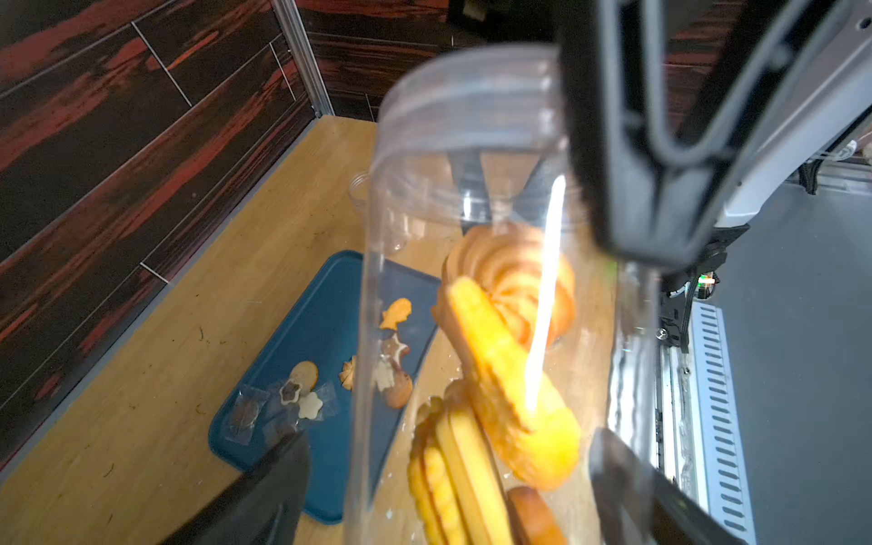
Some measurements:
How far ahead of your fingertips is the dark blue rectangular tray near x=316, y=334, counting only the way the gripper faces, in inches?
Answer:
Close to 12 inches.
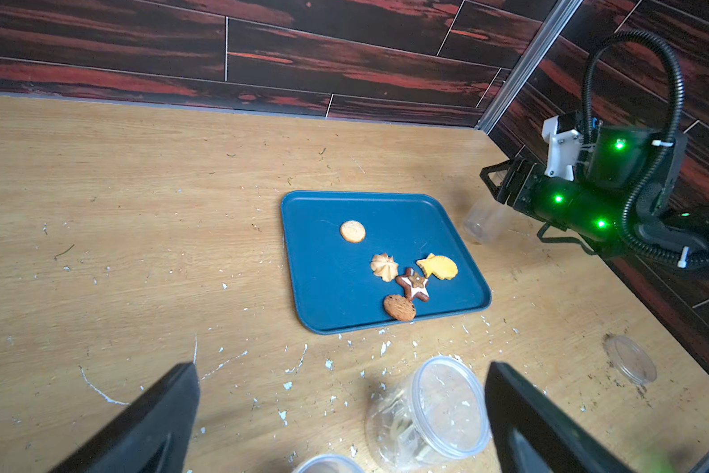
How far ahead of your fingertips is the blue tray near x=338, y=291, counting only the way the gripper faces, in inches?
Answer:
Close to 10 inches.
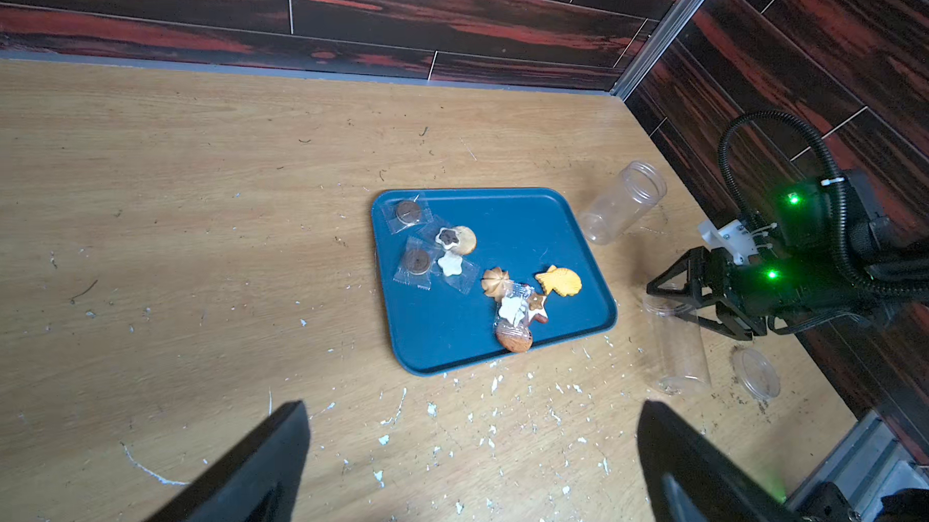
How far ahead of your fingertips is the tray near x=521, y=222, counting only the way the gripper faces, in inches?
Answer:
Close to 15 inches.
